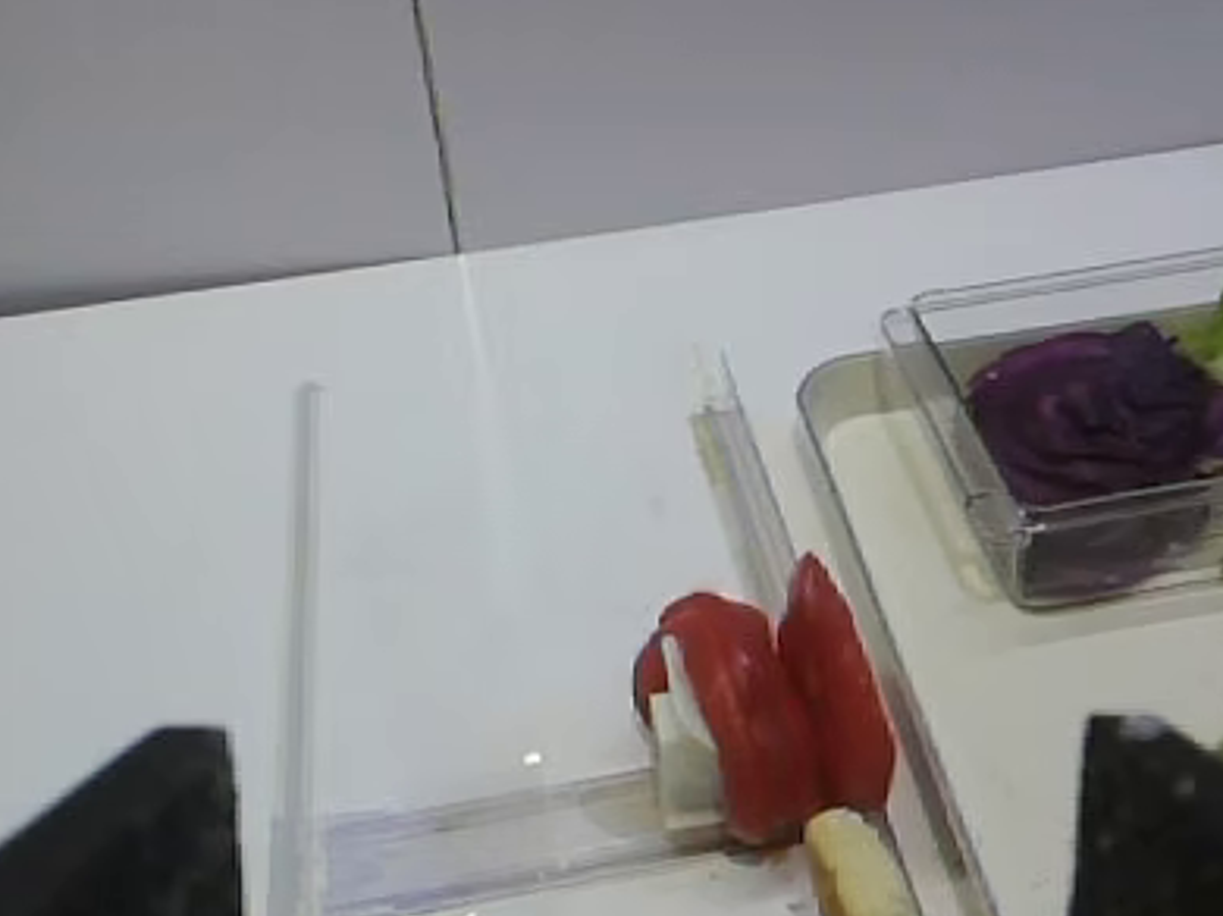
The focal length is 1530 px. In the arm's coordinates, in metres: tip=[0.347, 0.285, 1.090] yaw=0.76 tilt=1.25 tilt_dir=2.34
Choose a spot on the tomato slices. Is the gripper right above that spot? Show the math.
Tomato slices: at (763, 697)
Spot straight below the gripper: below the image
Error right in the image ≈ 0.026 m
Error up in the image ≈ 0.219 m
Image right, in the arm's axes = (cos(yaw), sin(yaw)) = (cos(0.76), sin(0.76)) = (0.725, 0.689)
Image up, in the arm's axes = (-sin(yaw), cos(yaw)) = (-0.689, 0.725)
Move = error right × image right + error up × image up = 0.026 × (0.725, 0.689) + 0.219 × (-0.689, 0.725) = (-0.132, 0.177) m
Target = tip + move = (0.347, 0.285) + (-0.132, 0.177) = (0.215, 0.462) m
Distance to move = √((-0.132)² + 0.177²) = 0.221 m
Lined up (within 0.02 m)? 0.221 ≥ 0.02, so no
